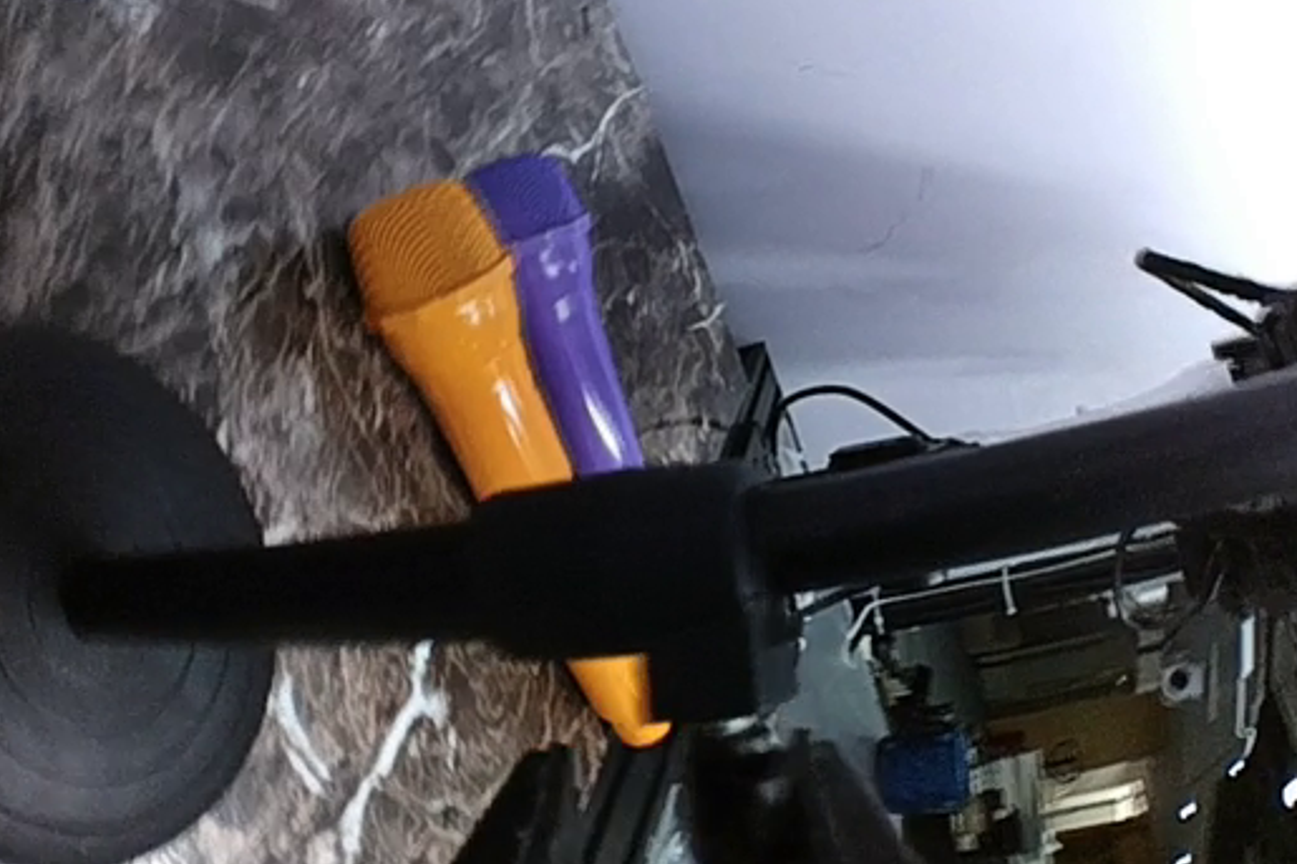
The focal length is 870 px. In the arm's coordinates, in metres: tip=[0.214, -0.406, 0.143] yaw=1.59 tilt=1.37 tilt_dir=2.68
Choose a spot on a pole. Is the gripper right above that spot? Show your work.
Pole: pixel (935, 500)
Going straight down, the gripper lands at: (121, 753)
Offset right in the picture ≈ -0.020 m (as if seen from straight overhead; perspective puts the point's pixel right of the landing spot)
Offset up in the picture ≈ 0.022 m
Picture right, in the arm's axes = (cos(yaw), sin(yaw)) = (cos(1.59), sin(1.59)) = (-0.019, 1.000)
Picture up, in the arm's axes = (-sin(yaw), cos(yaw)) = (-1.000, -0.019)
Move = offset right × picture right + offset up × picture up = -0.020 × (-0.019, 1.000) + 0.022 × (-1.000, -0.019) = (-0.022, -0.020) m
Goal = tip + move = (0.214, -0.406) + (-0.022, -0.020) = (0.192, -0.426) m
Length of the move = √((-0.022)² + (-0.020)²) = 0.030 m
Lined up (within 0.02 m)? 0.030 ≥ 0.02, so no
